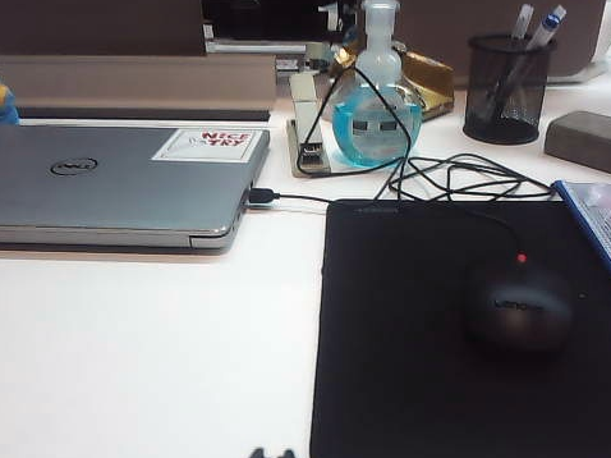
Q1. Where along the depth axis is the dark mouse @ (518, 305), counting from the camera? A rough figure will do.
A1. The camera sees the dark mouse @ (518, 305) at a depth of 33 cm.

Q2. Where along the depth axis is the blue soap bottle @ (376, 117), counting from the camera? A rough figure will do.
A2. The camera sees the blue soap bottle @ (376, 117) at a depth of 56 cm.

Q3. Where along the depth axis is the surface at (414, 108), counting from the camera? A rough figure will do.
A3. The camera sees the surface at (414, 108) at a depth of 57 cm.

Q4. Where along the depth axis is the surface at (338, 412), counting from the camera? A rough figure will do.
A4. The camera sees the surface at (338, 412) at a depth of 30 cm.

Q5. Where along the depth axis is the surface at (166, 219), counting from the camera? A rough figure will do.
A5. The camera sees the surface at (166, 219) at a depth of 45 cm.

